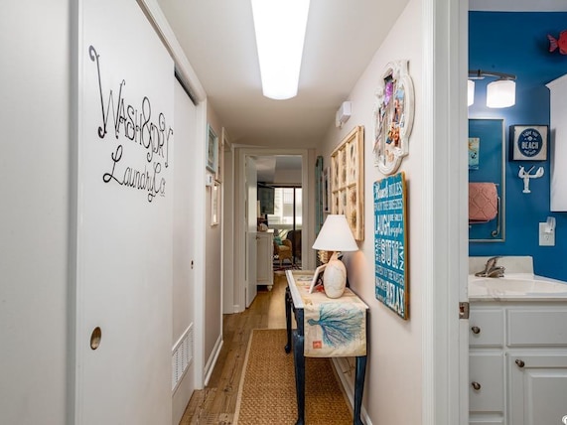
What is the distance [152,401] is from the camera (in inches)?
52.0

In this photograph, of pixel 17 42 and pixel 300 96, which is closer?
pixel 17 42

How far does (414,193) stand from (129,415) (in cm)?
138

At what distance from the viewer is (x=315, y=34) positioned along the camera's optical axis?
159 cm

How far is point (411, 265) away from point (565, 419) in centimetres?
100

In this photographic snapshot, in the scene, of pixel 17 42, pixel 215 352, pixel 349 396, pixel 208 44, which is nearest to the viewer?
pixel 17 42

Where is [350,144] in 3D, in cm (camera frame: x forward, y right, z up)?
(227, 49, 50)

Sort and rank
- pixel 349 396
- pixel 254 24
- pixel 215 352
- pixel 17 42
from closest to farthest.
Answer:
pixel 17 42 → pixel 254 24 → pixel 349 396 → pixel 215 352

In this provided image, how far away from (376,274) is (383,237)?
0.24 meters

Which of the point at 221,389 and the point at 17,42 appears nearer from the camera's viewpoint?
the point at 17,42

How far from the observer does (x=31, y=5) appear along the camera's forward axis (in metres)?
0.68

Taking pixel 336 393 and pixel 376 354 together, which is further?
pixel 336 393

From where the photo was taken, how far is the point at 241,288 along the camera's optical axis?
166 inches

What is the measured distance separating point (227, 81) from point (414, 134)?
1.43 metres

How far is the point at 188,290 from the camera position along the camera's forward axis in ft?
7.00

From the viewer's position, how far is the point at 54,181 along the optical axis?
762 mm

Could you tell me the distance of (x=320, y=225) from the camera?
397cm

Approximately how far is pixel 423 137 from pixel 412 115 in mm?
161

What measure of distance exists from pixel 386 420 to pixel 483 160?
1.62 m

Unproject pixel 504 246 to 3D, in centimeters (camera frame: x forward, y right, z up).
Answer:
(194, 140, -22)

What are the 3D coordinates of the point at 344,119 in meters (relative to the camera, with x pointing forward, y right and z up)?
(2.49, 0.49, 0.75)

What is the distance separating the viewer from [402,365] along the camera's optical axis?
4.57 ft

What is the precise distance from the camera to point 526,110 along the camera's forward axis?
6.34ft
